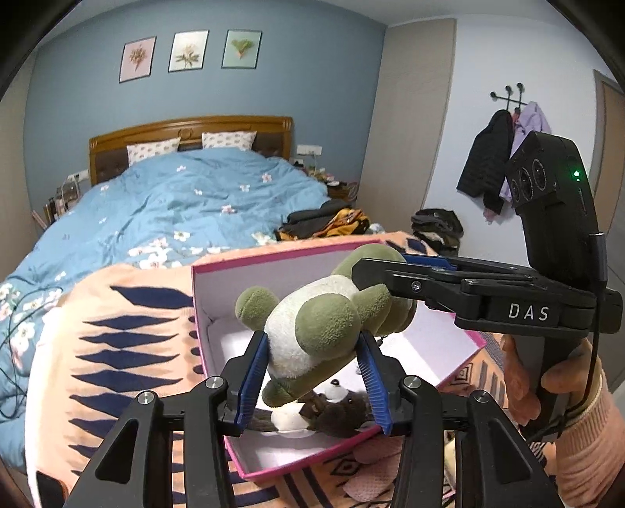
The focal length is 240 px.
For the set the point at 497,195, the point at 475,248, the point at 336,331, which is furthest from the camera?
the point at 475,248

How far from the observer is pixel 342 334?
96mm

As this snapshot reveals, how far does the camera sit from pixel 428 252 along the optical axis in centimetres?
60.5

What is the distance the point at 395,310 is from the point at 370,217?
2389mm

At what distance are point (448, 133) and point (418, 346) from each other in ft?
5.76

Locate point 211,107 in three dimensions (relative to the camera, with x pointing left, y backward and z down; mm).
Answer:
(823, -1446, -1347)

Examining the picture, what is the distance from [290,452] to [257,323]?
0.18 metres

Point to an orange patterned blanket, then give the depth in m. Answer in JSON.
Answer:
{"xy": [129, 352], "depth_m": 0.261}

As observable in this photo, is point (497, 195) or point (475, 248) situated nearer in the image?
point (497, 195)

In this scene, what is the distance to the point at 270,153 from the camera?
5.909 ft

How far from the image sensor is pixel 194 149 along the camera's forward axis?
1.50 meters

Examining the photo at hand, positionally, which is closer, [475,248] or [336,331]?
[336,331]

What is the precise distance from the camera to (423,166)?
1.65 meters

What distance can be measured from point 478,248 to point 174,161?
2.12 meters

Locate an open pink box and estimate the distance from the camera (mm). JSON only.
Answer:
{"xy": [274, 258], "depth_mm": 314}

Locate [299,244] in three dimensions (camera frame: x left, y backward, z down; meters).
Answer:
(0.032, -0.530, -0.070)

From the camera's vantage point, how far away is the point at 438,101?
51.42 inches

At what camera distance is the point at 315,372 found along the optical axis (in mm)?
108

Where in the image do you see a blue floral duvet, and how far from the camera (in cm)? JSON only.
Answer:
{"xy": [188, 203], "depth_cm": 92.4}

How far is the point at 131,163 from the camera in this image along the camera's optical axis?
1243mm
